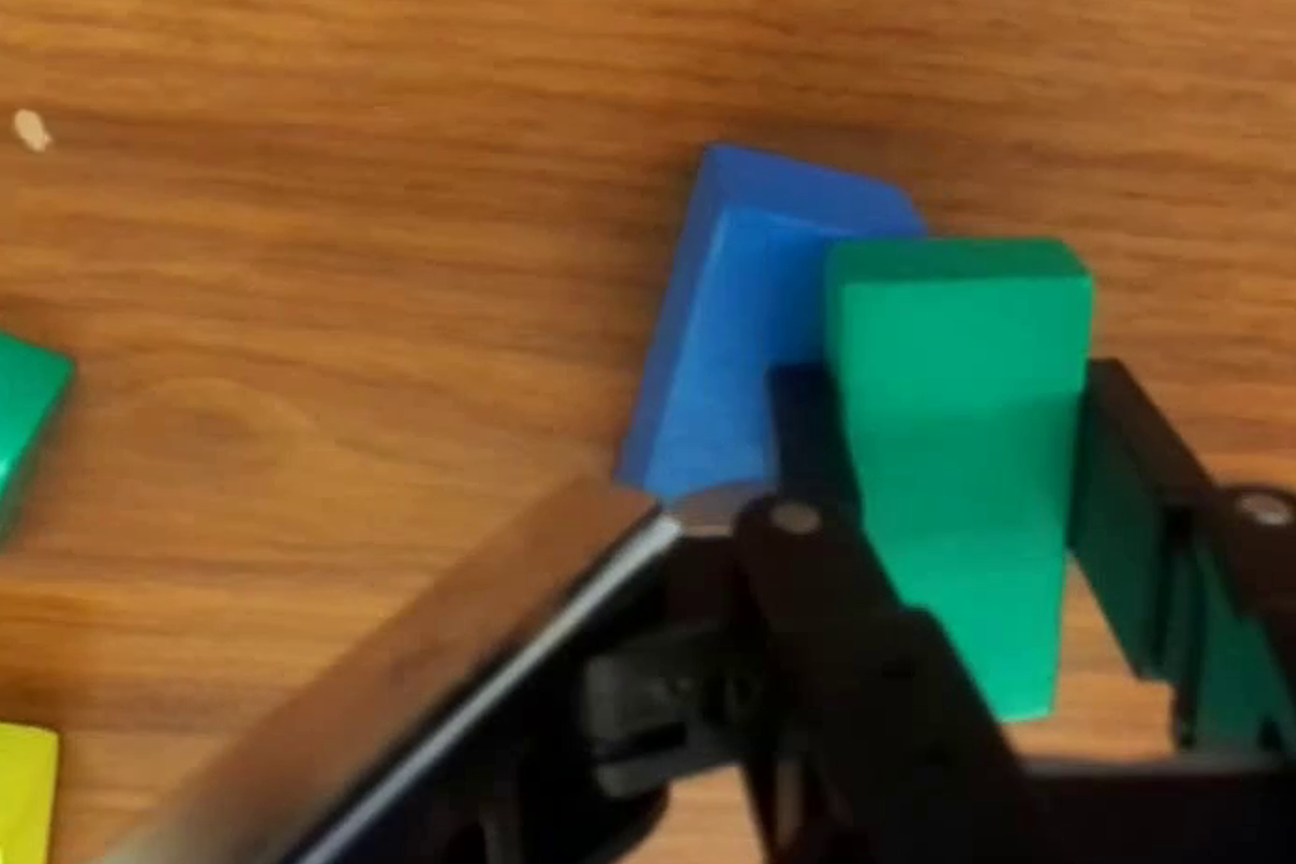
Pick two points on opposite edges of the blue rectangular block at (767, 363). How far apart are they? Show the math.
True span ≈ 4.5 cm
Edge pixels: (734, 484), (821, 166)
Span in pixels = √((821 - 734)² + (484 - 166)²) = 330 px
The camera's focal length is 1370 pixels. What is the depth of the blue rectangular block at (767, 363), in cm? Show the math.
Distance = focal length · true span / span in pixels = 1370 · 4.5 / 330 = 18.7 cm
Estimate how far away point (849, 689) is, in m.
0.095
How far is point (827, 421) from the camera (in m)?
0.149
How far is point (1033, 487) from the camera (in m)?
0.169
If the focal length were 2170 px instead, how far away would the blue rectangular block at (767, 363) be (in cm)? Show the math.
Distance = focal length · true span / span in pixels = 2170 · 4.5 / 330 = 29.6 cm
